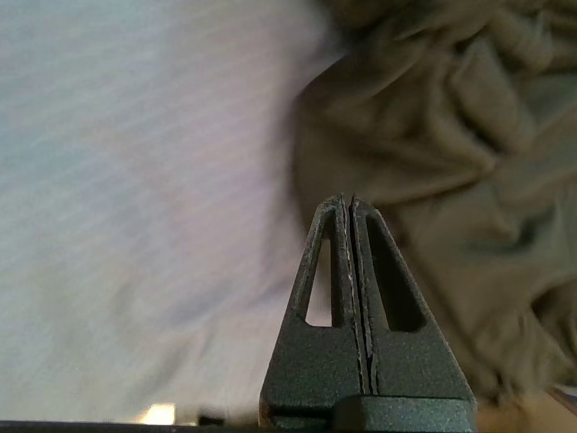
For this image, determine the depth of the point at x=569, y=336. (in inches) Its depth is about 11.6 in.
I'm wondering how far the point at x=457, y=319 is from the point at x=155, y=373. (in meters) Around 0.180 m, point to point.
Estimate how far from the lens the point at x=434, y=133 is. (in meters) I'd estimate 0.171 m.
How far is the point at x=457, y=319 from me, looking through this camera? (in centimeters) Maybe 23.7 cm.
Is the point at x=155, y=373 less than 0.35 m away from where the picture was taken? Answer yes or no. yes
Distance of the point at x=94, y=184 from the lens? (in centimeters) 16.4 cm.
